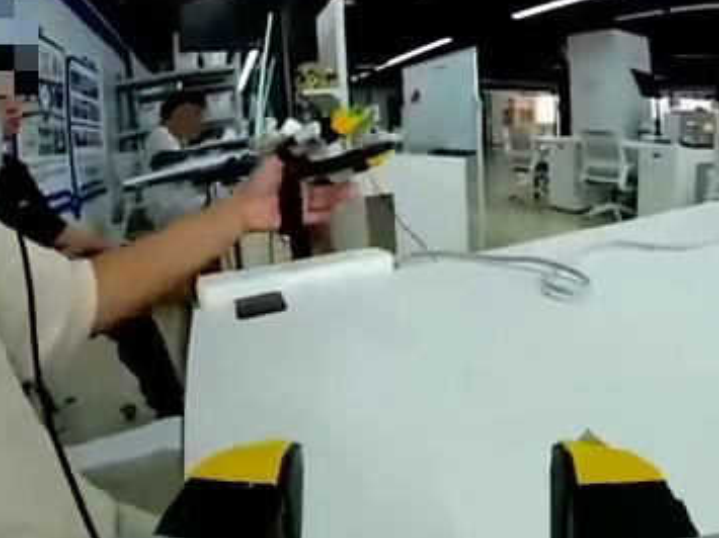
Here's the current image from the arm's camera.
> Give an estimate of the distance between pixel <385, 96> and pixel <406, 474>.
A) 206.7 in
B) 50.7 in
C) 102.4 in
A
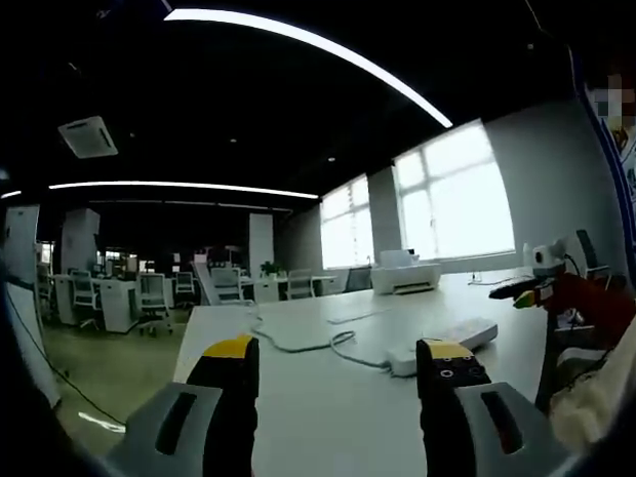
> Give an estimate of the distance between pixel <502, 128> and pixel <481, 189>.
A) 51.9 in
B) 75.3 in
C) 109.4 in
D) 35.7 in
D
